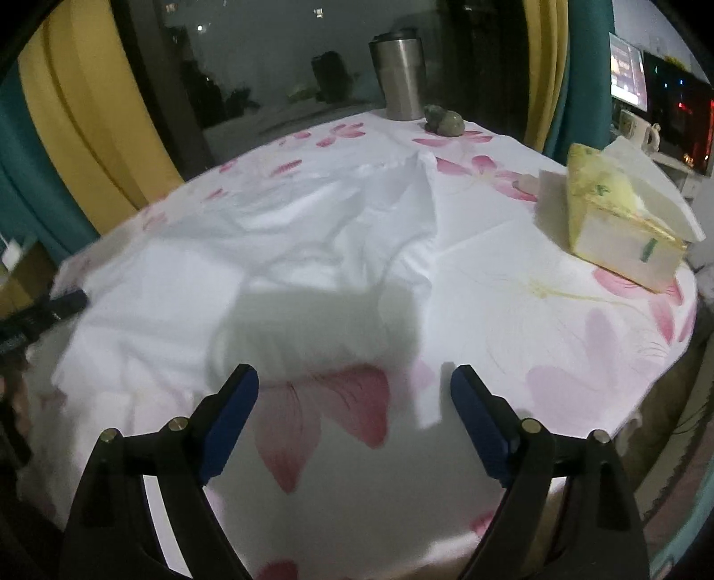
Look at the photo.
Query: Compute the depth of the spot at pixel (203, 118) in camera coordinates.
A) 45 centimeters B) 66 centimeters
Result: A
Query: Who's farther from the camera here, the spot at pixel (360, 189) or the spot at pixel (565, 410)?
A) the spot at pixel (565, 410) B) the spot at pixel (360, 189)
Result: B
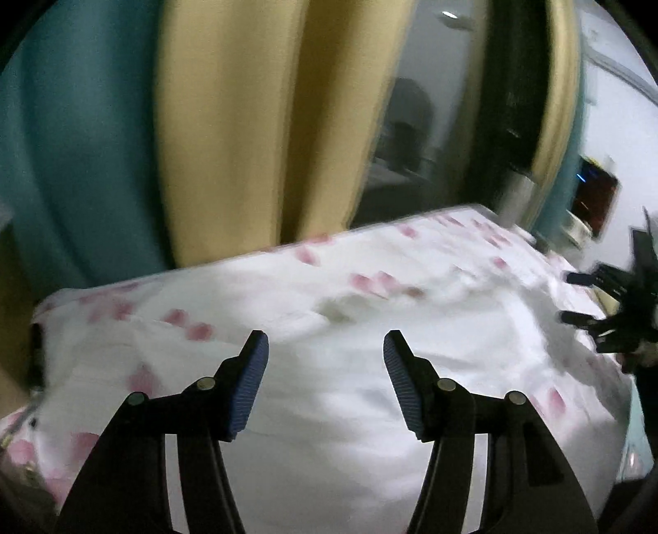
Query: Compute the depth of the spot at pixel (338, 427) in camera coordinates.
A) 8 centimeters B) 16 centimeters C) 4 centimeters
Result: B
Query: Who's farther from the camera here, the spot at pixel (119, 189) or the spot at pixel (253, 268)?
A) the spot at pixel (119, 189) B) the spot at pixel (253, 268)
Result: B
